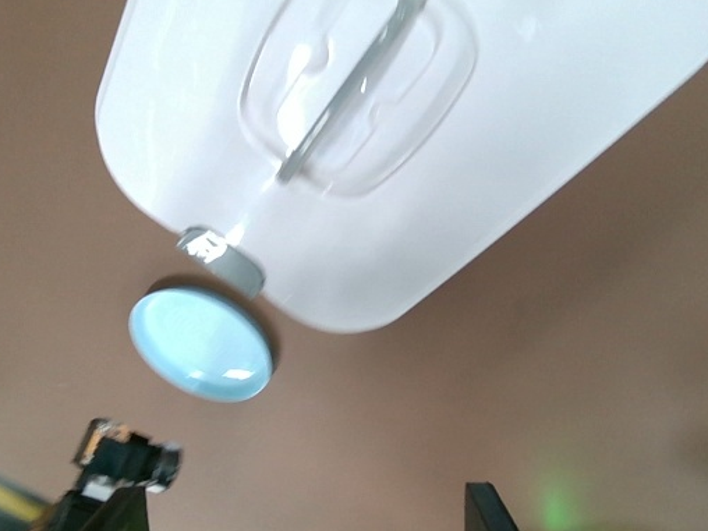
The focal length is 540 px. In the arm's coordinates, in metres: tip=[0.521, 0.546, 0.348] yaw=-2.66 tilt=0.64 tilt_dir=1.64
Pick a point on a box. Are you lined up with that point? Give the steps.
Box: at (422, 130)
Going straight down, the gripper lands at: (415, 194)
Gap right in the picture ≈ 0.000 m
Gap up in the picture ≈ 0.037 m
Picture right, in the arm's axes = (cos(yaw), sin(yaw)) = (cos(-2.66), sin(-2.66)) = (-0.886, -0.463)
Picture up, in the arm's axes = (-sin(yaw), cos(yaw)) = (0.463, -0.886)
Move = gap right · picture right + gap up · picture up = 0.000 · (-0.886, -0.463) + 0.037 · (0.463, -0.886) = (0.017, -0.033) m
New position = tip + move = (0.521, 0.546) + (0.017, -0.033) = (0.538, 0.513) m
Length of the move = √(0.017² + (-0.033)²) = 0.037 m
Lined up (within 0.02 m)? 0.037 ≥ 0.02, so no
